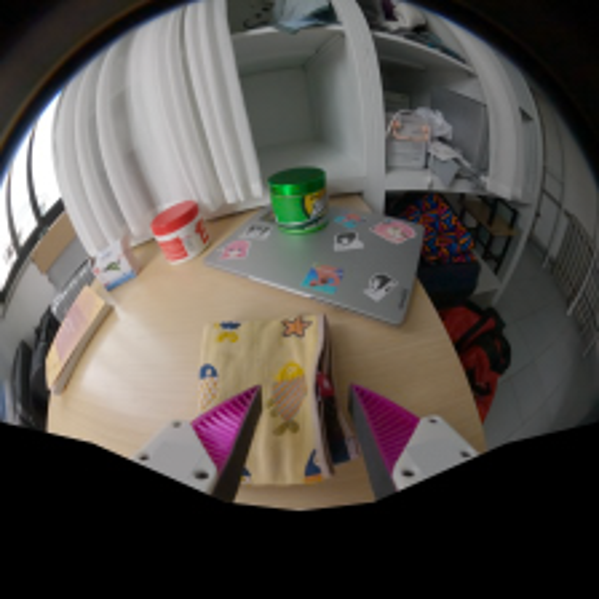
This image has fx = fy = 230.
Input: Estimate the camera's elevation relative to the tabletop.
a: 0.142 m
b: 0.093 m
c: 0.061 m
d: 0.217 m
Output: d: 0.217 m
